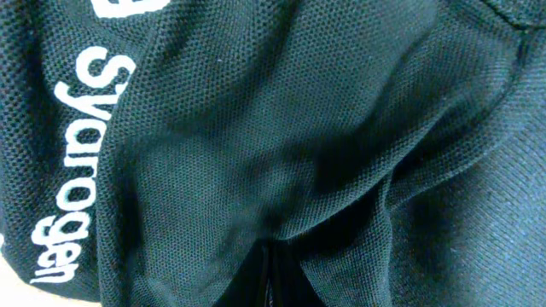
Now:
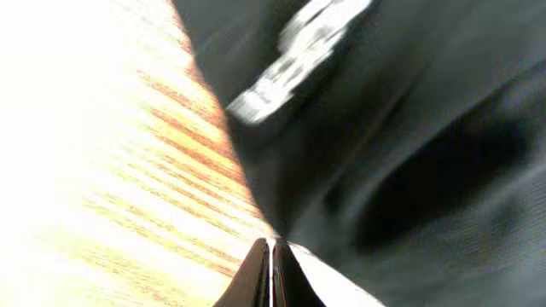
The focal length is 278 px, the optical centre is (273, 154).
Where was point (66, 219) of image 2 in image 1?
out of view
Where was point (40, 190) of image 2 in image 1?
out of view
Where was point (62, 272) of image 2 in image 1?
out of view
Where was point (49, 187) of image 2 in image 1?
out of view
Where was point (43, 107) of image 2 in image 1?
out of view
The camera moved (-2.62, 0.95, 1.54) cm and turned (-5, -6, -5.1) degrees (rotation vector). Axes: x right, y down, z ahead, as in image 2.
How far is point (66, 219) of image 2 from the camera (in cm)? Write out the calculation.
Same point in image 1: out of view, so can't triangulate
Estimated depth ≈ 11.2 cm
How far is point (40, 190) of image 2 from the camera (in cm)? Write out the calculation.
Same point in image 1: out of view, so can't triangulate
Estimated depth ≈ 10.5 cm
